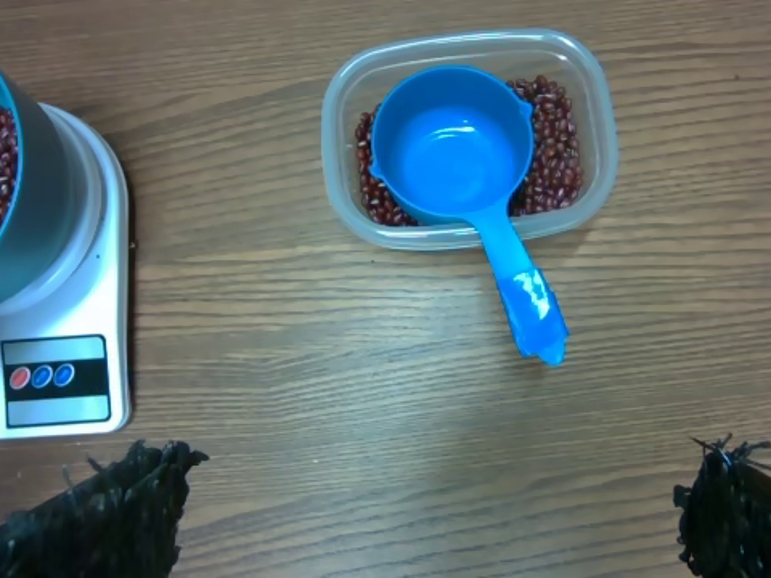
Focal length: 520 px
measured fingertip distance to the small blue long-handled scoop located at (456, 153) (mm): 260
